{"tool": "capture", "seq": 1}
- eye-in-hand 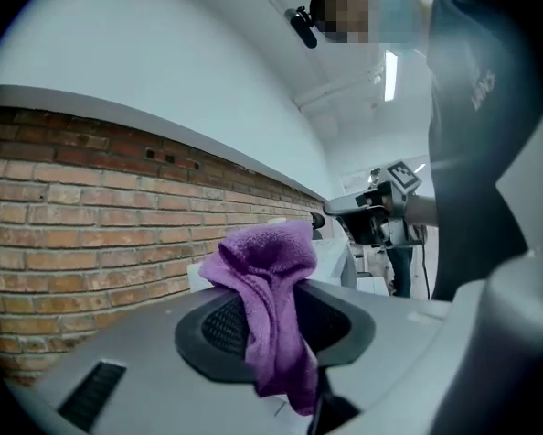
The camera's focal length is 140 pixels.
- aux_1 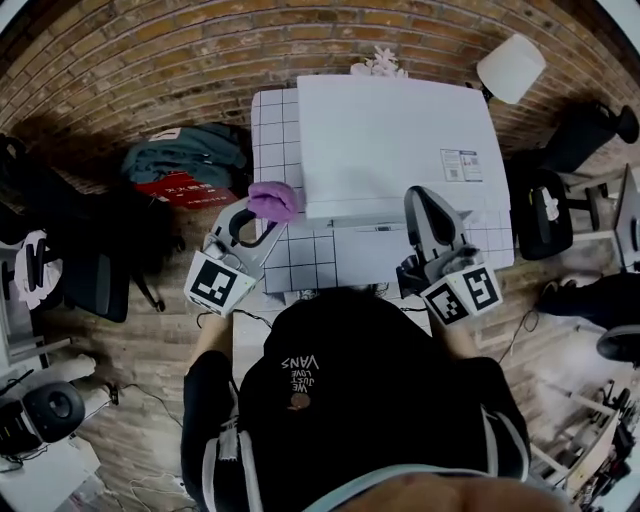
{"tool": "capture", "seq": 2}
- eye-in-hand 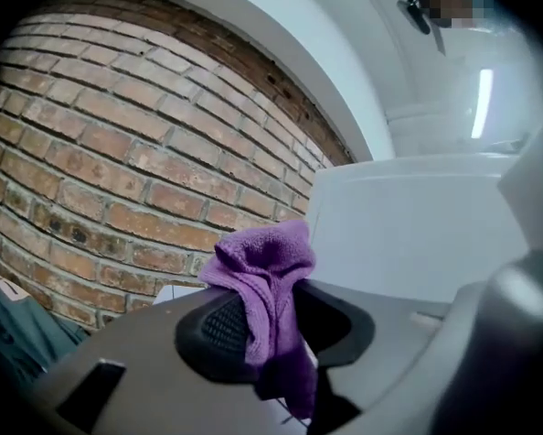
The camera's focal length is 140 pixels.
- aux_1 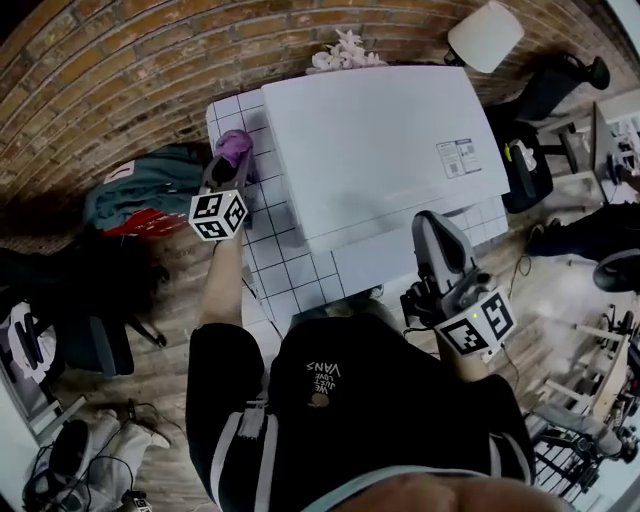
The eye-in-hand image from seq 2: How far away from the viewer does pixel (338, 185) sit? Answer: 161 millimeters
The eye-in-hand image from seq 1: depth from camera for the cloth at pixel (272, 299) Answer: 96 millimeters
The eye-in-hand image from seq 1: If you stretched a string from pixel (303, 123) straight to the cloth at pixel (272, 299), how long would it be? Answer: 2261 millimeters
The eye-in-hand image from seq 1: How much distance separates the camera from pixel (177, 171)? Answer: 461 millimeters
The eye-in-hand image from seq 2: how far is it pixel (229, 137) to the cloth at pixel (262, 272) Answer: 322 millimeters
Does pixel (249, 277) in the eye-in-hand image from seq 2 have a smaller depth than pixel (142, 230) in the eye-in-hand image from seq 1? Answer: Yes
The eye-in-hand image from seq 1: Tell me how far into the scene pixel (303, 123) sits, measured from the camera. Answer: 1768 millimeters
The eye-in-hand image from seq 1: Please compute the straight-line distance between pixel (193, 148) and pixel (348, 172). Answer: 3232 millimeters
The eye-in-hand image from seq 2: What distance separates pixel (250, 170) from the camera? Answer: 337 millimeters
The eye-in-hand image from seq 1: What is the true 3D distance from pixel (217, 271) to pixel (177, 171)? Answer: 536 millimeters
